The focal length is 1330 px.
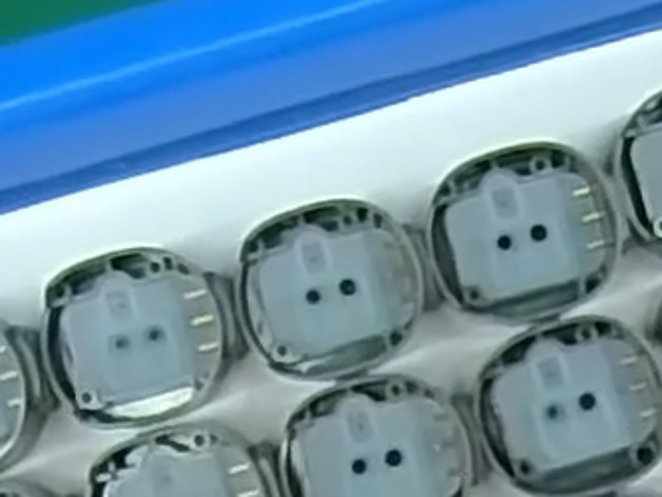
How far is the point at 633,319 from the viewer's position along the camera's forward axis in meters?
0.200

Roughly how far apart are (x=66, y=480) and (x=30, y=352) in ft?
0.069

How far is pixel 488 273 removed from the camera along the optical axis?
0.644 feet

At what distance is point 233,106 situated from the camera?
201 millimetres

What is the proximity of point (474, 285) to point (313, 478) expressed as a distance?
0.037 meters

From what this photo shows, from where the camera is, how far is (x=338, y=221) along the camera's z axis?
0.648 feet

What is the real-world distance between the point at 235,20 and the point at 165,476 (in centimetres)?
6.7

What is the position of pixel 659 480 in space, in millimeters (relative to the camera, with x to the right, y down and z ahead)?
(49, 34, 197)

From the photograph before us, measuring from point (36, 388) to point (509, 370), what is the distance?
6.9 centimetres

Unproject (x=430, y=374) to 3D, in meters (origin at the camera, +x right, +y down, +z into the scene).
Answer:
(0.015, 0.019, 0.203)

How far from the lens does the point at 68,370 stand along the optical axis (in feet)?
0.650

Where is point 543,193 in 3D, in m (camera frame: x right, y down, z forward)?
(0.031, -0.008, 0.196)

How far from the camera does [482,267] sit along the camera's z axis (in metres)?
0.196

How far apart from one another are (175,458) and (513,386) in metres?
0.051

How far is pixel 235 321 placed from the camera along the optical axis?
7.64 inches

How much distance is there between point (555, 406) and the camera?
0.634 feet

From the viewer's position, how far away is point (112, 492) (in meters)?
0.196

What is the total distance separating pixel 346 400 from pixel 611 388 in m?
0.039
